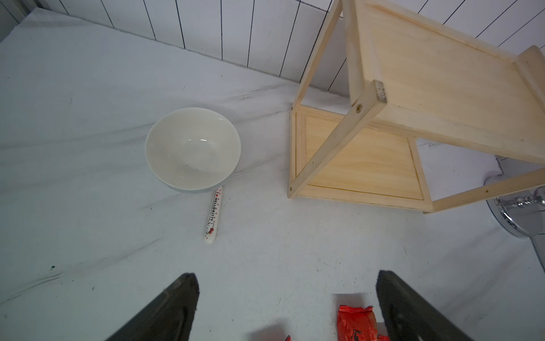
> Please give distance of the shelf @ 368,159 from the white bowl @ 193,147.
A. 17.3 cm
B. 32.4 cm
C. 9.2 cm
B
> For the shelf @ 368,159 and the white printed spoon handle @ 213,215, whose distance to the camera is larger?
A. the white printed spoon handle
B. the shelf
B
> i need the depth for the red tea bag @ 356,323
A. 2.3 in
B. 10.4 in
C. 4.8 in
B
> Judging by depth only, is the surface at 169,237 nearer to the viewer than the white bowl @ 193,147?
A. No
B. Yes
B
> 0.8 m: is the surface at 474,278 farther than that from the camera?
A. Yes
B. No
B
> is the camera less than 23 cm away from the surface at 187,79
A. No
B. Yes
A
